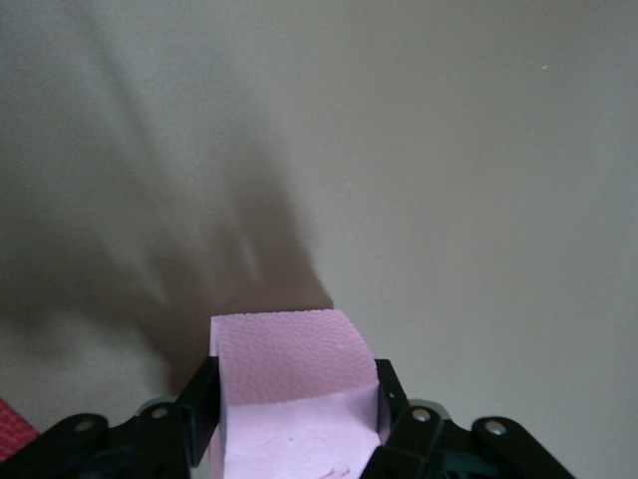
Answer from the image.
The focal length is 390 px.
> Estimate depth: the spot at (47, 246). Answer in millimeters.
Around 131 mm.
> Which object has the greater depth, the spot at (127, 138) or the spot at (520, 99)?
The spot at (520, 99).
> What's the additional depth of the spot at (328, 291) compared with the spot at (147, 117)? Answer in millimeters.
Around 52 mm.
